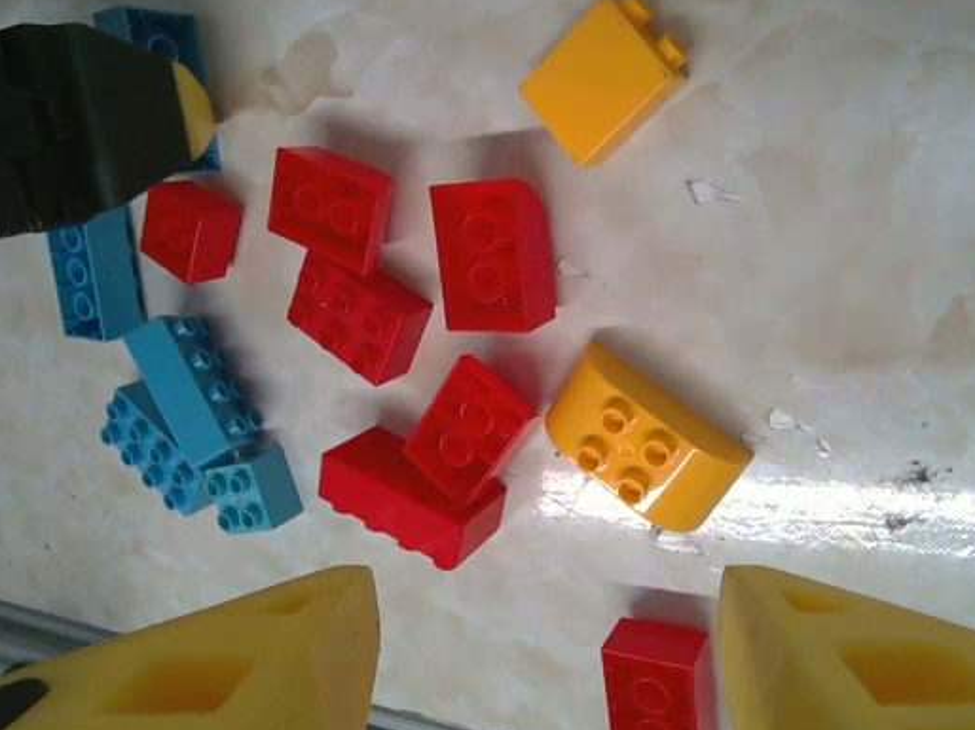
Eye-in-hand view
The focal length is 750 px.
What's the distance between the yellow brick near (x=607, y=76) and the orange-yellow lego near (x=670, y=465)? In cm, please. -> 11.5 centimeters
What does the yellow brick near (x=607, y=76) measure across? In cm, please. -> 4.0 centimeters
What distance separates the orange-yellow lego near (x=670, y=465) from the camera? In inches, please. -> 8.8 inches
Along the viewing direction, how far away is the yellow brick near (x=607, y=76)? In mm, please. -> 212 millimeters
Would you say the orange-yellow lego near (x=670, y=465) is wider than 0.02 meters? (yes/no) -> yes
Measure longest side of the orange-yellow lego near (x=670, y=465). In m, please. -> 0.059 meters
